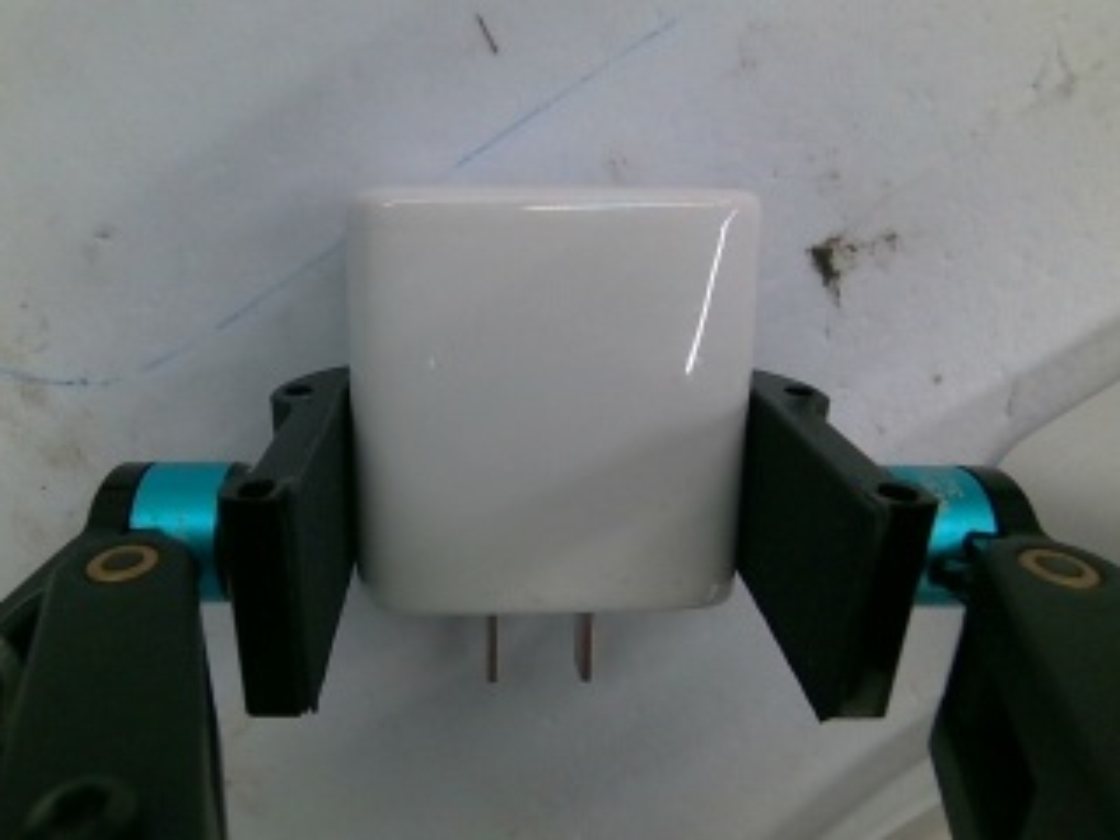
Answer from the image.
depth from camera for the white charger About 3 inches
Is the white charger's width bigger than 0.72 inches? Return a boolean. True
